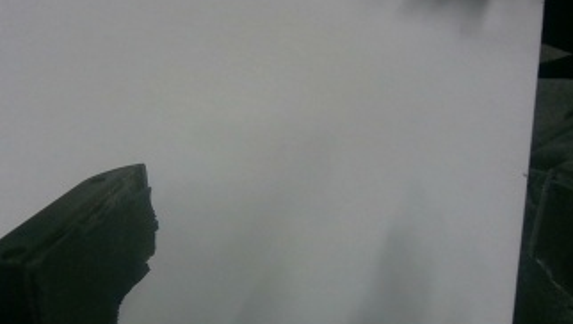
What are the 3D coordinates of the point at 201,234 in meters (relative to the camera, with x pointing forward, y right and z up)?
(0.151, -0.032, -0.028)

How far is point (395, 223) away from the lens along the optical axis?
0.16 meters

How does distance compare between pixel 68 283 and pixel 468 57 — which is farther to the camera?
pixel 468 57

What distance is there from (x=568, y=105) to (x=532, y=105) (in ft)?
0.19

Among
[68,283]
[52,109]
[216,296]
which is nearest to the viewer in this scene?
[68,283]

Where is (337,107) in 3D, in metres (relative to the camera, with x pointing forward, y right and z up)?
(0.202, 0.027, 0.028)

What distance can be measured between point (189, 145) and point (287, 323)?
89mm

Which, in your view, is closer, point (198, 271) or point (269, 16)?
point (198, 271)

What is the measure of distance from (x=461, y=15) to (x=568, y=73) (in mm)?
122

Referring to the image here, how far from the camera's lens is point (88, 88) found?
0.636 feet

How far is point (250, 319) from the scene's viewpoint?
0.437ft

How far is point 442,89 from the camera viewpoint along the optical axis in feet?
0.72

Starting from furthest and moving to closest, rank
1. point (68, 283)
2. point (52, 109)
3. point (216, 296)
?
1. point (52, 109)
2. point (216, 296)
3. point (68, 283)

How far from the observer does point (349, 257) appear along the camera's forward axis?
0.15m

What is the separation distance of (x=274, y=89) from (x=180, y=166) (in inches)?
2.64

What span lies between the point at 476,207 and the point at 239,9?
18.3 centimetres

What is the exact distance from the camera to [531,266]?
163 mm

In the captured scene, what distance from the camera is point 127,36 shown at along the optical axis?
0.22 m

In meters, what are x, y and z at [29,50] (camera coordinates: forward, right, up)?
(0.207, -0.133, 0.058)

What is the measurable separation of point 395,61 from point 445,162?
0.08 meters

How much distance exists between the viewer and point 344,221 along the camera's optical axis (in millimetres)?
160

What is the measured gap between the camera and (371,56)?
0.764 feet

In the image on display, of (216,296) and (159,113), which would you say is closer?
(216,296)
